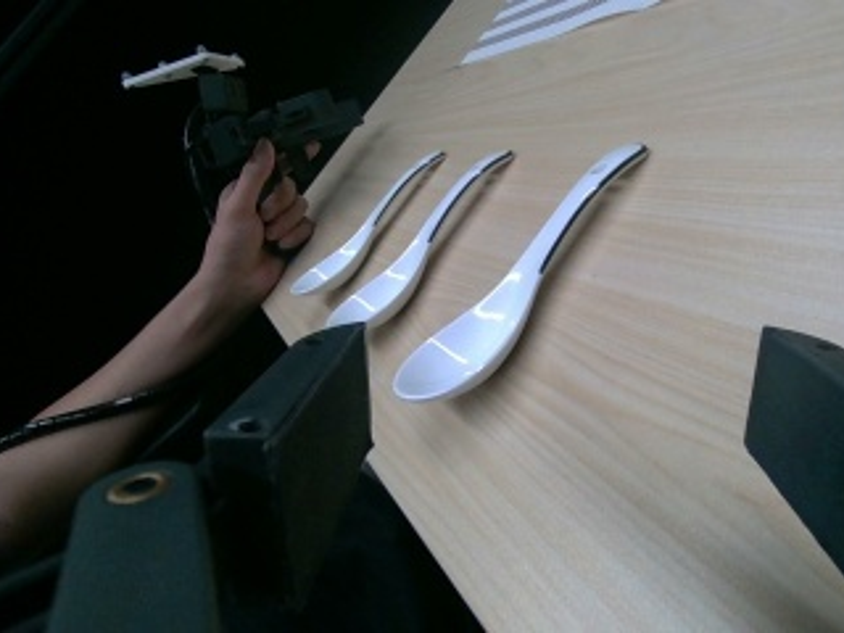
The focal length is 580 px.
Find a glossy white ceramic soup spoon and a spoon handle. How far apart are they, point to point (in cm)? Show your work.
Glossy white ceramic soup spoon: at (333, 270), depth ≈ 36.1 cm
Spoon handle: at (547, 243), depth ≈ 21.7 cm
Gap in the image plane ≈ 12.3 cm
Depth gap = 36.1 - 21.7 = 14.4 cm
Straight-line distance = sqrt(gap in the image plane^2 + depth gap^2) = sqrt(12.3^2 + 14.4^2) = 18.9 cm
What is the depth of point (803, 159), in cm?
16.9
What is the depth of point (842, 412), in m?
0.074
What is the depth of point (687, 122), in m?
0.218
